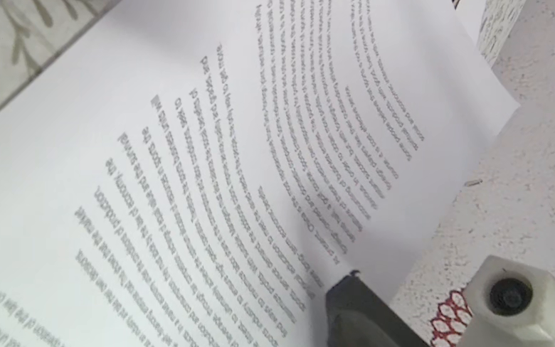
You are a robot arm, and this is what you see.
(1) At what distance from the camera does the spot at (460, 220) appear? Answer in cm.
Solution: 87.5
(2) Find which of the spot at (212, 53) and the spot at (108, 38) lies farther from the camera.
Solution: spot at (212, 53)
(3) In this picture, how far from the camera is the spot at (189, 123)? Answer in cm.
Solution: 13.0
